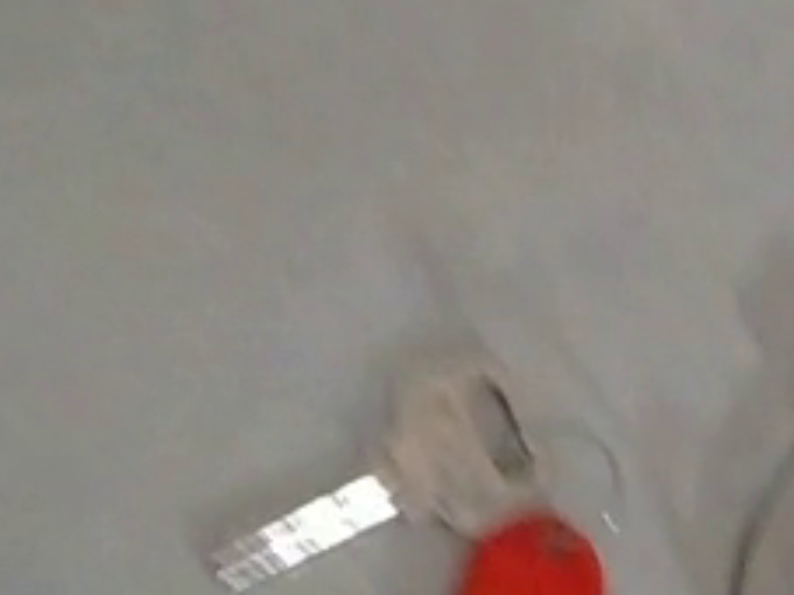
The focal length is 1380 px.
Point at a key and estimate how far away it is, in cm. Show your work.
Pixel: (452, 456)
Edges: (214, 573), (517, 421)
Size in pixels = √((517 − 214)² + (573 − 421)²) = 339 px
Real size ≈ 5.1 cm
Depth = focal length × real size ÷ size in pixels = 1380 × 5.1 ÷ 339 = 20.8 cm
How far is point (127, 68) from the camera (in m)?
0.207
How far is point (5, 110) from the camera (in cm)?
20.0
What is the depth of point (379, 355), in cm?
20.9
